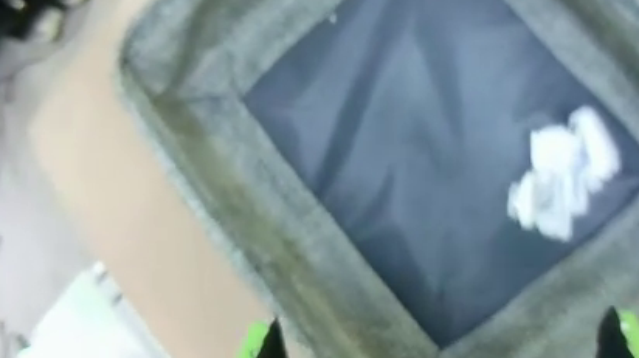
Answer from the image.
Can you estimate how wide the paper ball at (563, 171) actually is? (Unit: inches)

~1.7 inches

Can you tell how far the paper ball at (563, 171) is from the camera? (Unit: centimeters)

~30.4 centimeters

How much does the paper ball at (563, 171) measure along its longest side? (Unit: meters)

~0.075 meters

